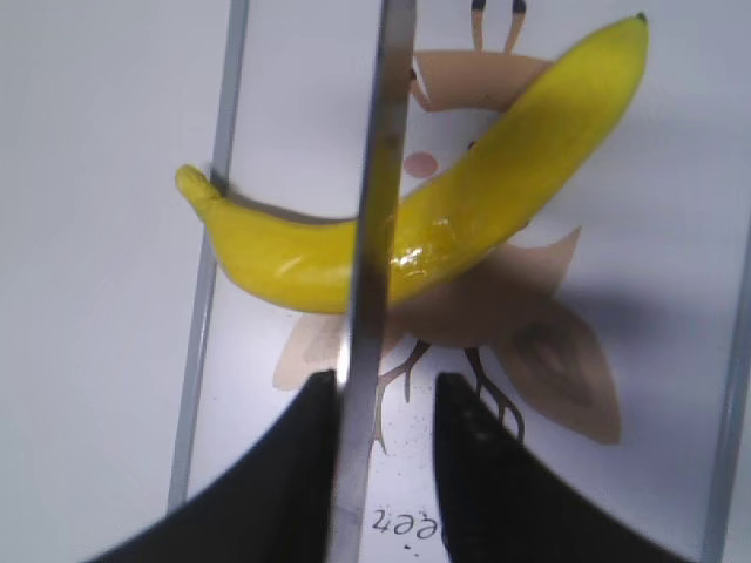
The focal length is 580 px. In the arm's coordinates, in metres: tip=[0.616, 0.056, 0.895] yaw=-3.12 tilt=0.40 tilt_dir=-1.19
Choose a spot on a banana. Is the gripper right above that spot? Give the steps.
Banana: at (494, 176)
Spot straight below the gripper: (424, 351)
Error right in the picture ~ 0.025 m
Error up in the picture ~ 0.065 m
Picture right, in the arm's axes = (cos(yaw), sin(yaw)) = (cos(-3.12), sin(-3.12)) = (-1.000, -0.022)
Picture up, in the arm's axes = (-sin(yaw), cos(yaw)) = (0.022, -1.000)
Move = error right * picture right + error up * picture up = 0.025 * (-1.000, -0.022) + 0.065 * (0.022, -1.000) = (-0.024, -0.066) m
New position = tip + move = (0.616, 0.056) + (-0.024, -0.066) = (0.592, -0.010) m
Distance to move = sqrt((-0.024)**2 + (-0.066)**2) = 0.070 m
Lined up (within 0.02 m)? 0.070 >= 0.02, so no
